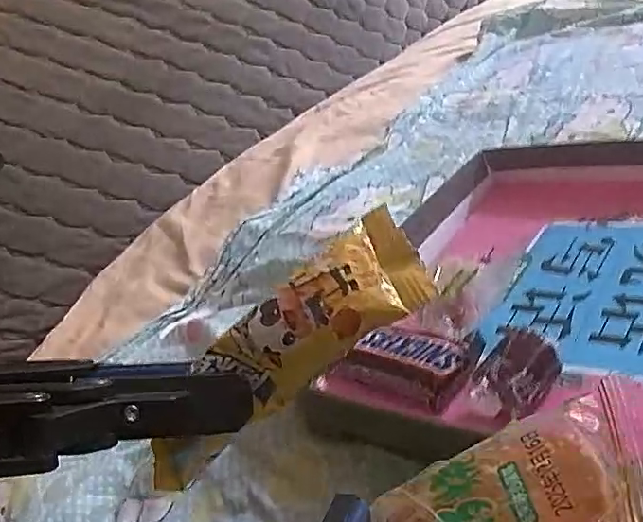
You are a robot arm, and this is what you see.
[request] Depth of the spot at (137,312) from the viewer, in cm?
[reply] I'd estimate 52.0 centimeters.
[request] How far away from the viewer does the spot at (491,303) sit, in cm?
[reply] Its depth is about 26.8 centimeters.
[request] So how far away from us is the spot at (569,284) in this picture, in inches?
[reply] That's 10.7 inches.
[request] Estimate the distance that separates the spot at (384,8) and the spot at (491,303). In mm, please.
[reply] Roughly 821 millimeters in a straight line.
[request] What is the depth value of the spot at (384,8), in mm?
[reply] The depth is 946 millimeters.
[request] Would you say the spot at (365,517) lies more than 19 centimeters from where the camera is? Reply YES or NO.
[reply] NO
